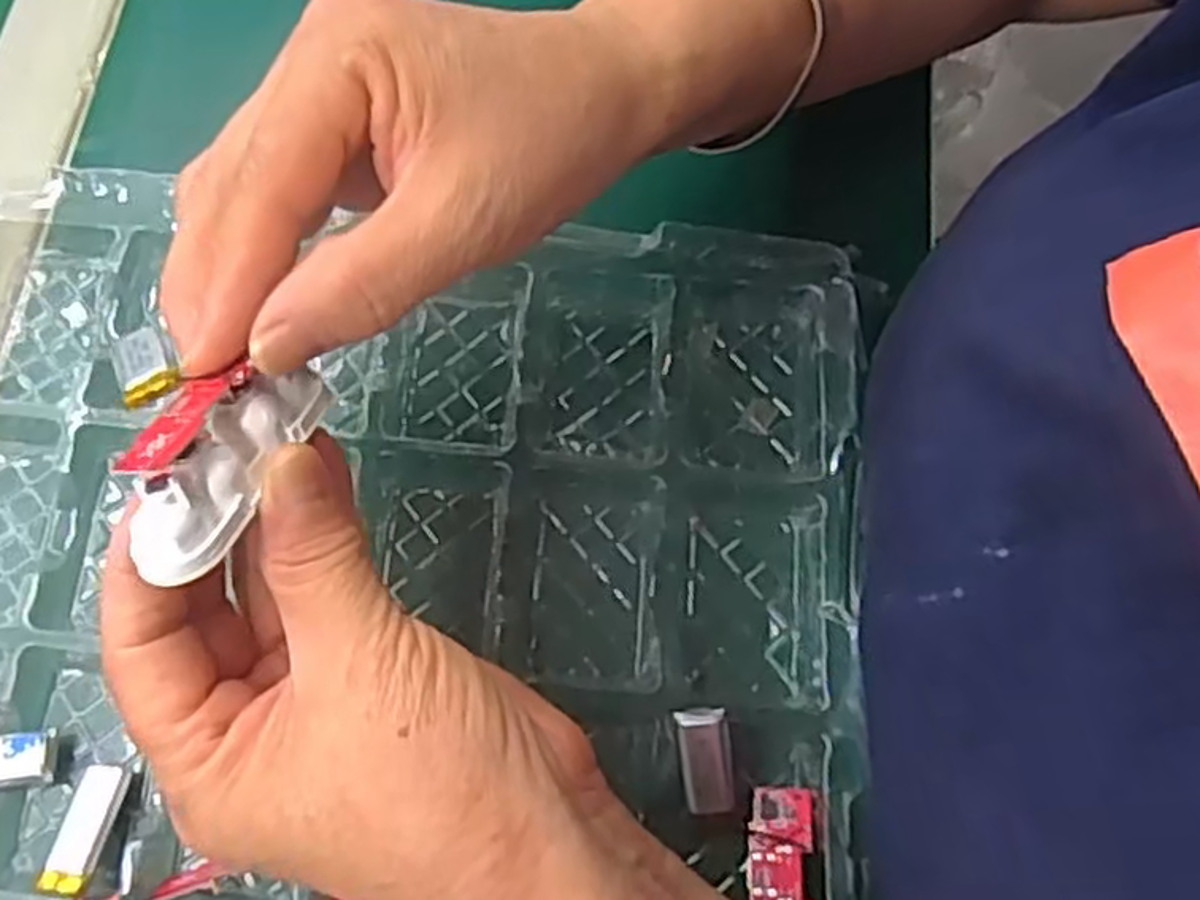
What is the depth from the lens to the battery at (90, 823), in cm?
28.3
